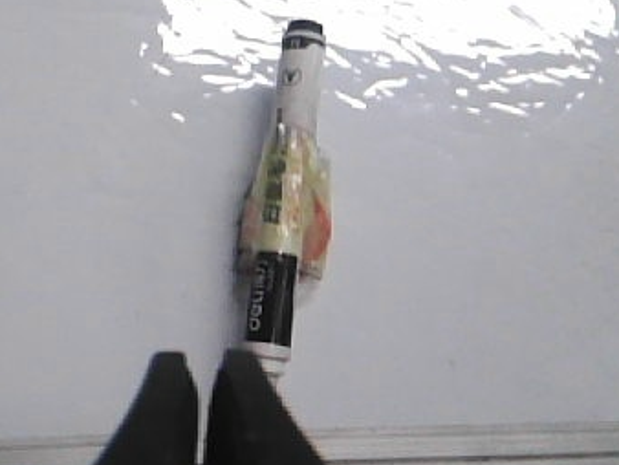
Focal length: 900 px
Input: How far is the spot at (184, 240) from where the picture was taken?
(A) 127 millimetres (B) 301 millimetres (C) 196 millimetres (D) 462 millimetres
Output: B
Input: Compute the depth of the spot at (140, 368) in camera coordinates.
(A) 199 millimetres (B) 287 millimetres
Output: B
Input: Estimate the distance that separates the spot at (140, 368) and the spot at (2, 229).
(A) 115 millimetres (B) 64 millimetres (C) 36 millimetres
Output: B
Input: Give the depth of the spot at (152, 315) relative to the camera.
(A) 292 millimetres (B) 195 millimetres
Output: A
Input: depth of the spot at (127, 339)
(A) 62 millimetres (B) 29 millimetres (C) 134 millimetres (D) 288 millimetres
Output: D
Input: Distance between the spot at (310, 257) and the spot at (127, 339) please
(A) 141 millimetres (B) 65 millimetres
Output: B
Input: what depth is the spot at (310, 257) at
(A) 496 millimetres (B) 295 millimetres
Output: B
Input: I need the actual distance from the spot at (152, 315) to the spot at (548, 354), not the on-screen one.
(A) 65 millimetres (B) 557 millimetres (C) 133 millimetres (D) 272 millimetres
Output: C
